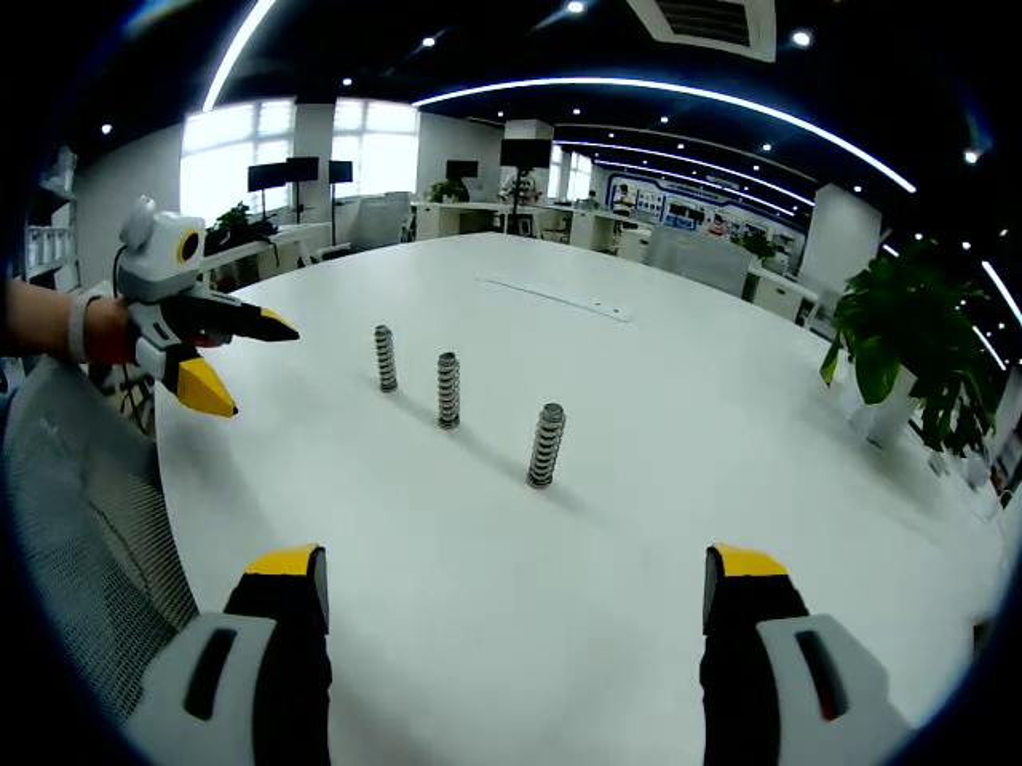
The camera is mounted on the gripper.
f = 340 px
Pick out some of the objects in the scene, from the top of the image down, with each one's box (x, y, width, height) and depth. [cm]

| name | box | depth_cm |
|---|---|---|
| black monitor | [500, 139, 53, 32] | 297.2 |
| black monitor | [286, 156, 33, 26] | 300.0 |
| black monitor | [446, 160, 33, 20] | 450.3 |
| black monitor | [329, 161, 24, 23] | 339.3 |
| green potted plant | [430, 179, 39, 24] | 377.5 |
| gray mesh chair | [316, 192, 96, 68] | 233.6 |
| white desk | [412, 201, 158, 40] | 357.2 |
| white desk | [570, 209, 70, 43] | 477.8 |
| gray mesh chair | [642, 227, 110, 70] | 111.5 |
| green potted plant | [738, 231, 38, 31] | 222.9 |
| white desk | [156, 235, 845, 531] | 22.9 |
| white desk | [749, 259, 72, 70] | 190.1 |
| metal spring | [375, 326, 23, 67] | 25.8 |
| metal spring | [438, 353, 22, 76] | 22.3 |
| metal spring | [527, 402, 40, 86] | 18.5 |

